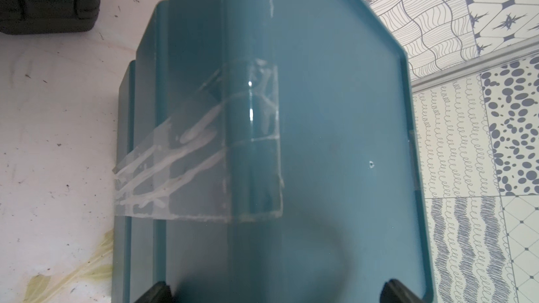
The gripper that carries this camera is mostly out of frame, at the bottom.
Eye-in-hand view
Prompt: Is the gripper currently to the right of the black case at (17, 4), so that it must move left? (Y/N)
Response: Y

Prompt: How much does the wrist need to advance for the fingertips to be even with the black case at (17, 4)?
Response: The black case at (17, 4): 130 millimetres.

